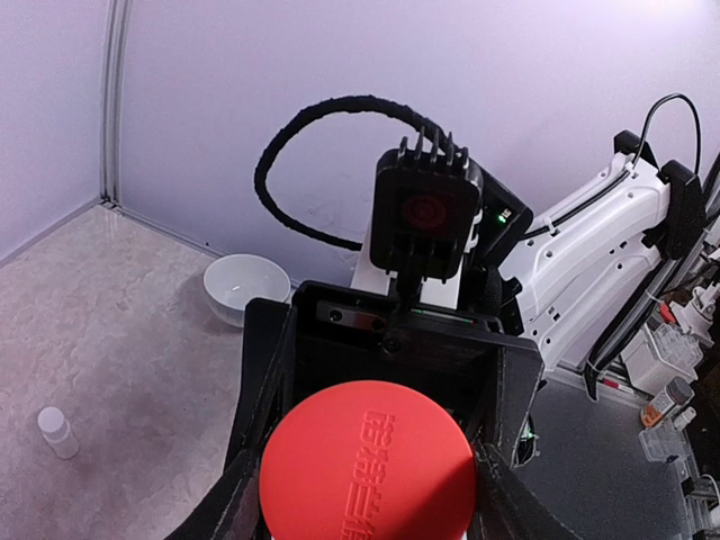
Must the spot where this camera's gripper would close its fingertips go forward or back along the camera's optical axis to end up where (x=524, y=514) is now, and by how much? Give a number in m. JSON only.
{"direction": "back", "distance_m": 0.034}

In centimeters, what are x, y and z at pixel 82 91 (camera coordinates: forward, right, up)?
(53.2, -49.2, 31.6)

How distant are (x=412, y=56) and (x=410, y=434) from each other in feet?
1.70

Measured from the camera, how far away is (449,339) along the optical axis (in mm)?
162

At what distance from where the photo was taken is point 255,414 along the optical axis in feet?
0.41

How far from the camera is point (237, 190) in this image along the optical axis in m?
0.66

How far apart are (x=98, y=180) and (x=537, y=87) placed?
0.81 metres

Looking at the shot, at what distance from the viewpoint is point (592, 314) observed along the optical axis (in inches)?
14.94

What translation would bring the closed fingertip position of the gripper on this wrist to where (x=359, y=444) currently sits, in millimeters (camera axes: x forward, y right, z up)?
(-11, -2, 12)

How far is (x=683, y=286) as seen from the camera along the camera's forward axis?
0.51 m

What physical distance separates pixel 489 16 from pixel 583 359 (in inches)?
23.78

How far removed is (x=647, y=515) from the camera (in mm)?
422

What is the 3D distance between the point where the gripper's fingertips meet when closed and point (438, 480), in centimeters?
2.2

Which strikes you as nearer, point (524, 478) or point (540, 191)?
point (524, 478)

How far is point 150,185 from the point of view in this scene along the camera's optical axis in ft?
2.29

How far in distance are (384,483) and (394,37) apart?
1.759 ft

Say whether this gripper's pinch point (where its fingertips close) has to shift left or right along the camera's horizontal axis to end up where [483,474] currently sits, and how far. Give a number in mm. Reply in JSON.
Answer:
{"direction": "right", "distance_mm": 26}

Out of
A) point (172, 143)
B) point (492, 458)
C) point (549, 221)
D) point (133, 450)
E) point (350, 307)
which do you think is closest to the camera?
point (492, 458)

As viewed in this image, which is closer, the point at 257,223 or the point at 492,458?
the point at 492,458

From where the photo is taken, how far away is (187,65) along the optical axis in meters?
0.56

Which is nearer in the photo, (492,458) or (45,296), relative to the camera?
(492,458)

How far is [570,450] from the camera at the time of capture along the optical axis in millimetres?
506

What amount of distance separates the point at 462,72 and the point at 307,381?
464 millimetres

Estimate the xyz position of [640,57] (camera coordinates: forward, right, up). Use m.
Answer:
(0.392, 0.380, 0.289)

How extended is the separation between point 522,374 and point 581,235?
0.19 m

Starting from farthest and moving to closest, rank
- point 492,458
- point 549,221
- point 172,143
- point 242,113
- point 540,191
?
point 172,143
point 242,113
point 540,191
point 549,221
point 492,458

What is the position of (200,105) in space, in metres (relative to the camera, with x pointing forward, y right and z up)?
(0.588, -0.268, 0.276)
